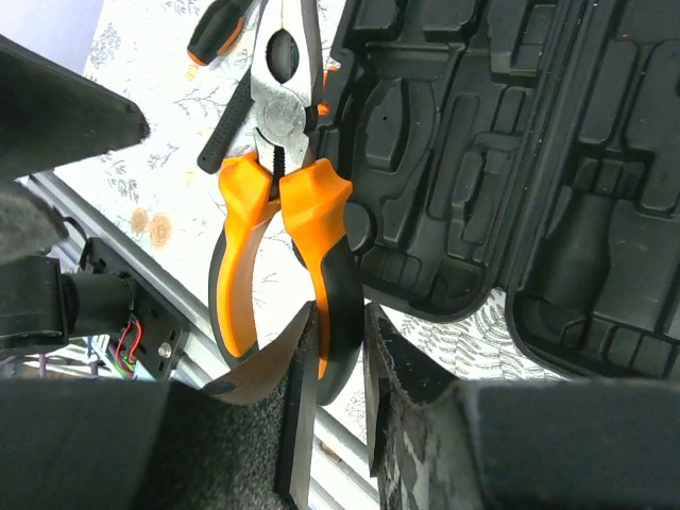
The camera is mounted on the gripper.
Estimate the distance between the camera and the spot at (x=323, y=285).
Around 13.0 cm.
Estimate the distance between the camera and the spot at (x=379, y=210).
Around 28.3 cm.
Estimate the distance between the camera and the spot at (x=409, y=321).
Around 28.0 cm.
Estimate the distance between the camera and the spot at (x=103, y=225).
Around 47.8 cm.
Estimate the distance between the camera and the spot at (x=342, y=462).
Around 30.2 cm.
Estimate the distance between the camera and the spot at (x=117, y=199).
Around 46.9 cm.
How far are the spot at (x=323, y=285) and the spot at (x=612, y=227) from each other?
Around 16.5 cm.
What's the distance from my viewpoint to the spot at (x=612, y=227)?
Around 20.9 cm.
